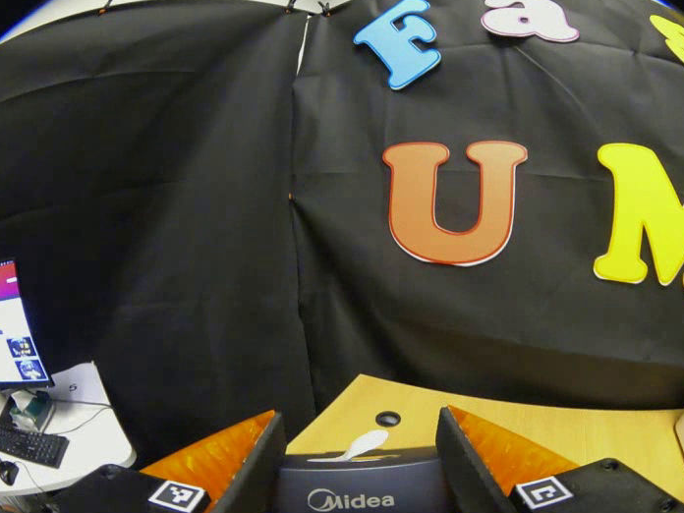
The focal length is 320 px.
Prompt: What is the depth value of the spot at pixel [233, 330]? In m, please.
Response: about 0.787m

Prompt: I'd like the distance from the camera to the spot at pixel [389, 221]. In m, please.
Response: about 0.687m

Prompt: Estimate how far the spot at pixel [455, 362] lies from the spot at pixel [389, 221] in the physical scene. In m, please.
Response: about 0.383m

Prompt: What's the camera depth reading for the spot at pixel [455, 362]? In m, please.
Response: about 0.611m

